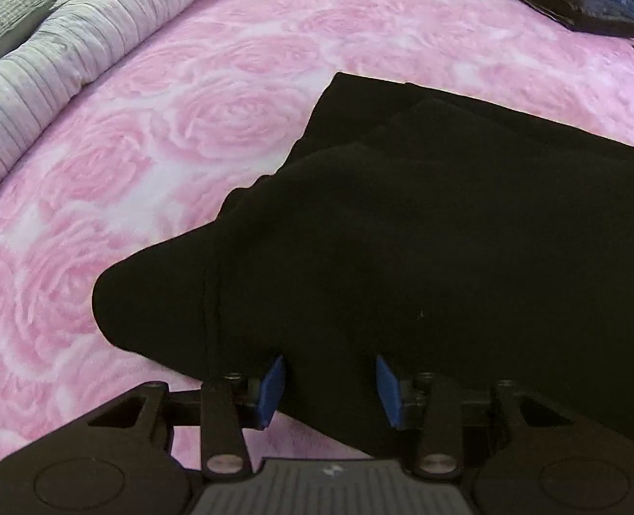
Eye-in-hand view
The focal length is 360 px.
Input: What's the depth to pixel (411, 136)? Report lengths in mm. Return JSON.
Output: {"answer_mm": 217}
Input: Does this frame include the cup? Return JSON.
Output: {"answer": false}
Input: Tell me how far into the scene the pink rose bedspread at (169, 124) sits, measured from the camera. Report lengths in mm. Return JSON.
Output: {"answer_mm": 312}
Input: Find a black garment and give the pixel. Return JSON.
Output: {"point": [436, 254]}
